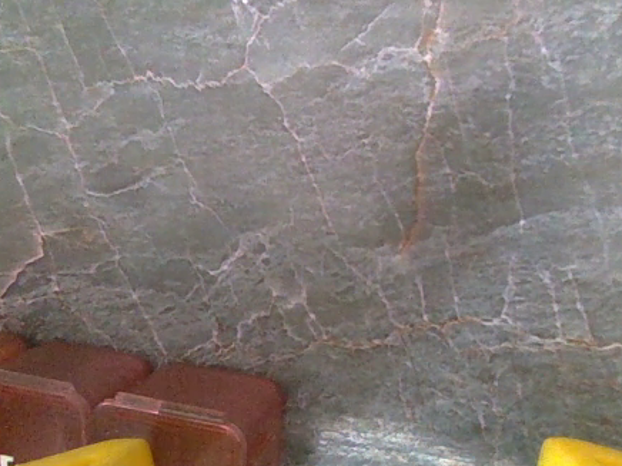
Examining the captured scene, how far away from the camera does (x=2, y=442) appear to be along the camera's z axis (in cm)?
10.1

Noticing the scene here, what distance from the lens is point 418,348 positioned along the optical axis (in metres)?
0.101

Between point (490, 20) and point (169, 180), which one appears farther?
point (169, 180)

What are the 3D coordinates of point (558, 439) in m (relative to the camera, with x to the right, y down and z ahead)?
(0.040, 0.033, 0.086)

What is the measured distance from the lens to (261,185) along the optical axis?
10.4cm

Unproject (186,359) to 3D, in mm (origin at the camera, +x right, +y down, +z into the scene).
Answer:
(-25, 26, 115)

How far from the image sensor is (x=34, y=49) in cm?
11.4

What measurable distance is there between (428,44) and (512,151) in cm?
2.3

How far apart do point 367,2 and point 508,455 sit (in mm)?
84

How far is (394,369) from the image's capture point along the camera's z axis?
0.336ft

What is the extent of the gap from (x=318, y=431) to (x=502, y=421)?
0.035 metres

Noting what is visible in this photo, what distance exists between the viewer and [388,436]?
10.5 cm

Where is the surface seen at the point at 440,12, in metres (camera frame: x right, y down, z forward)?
(0.021, -0.036, 0.091)

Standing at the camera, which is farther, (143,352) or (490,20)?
(143,352)

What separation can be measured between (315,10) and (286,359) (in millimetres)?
64

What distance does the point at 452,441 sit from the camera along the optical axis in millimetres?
101

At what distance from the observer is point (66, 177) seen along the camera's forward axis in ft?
0.381

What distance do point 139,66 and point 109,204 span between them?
0.028 m

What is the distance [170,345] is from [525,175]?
3.00 inches

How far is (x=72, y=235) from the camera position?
0.118m
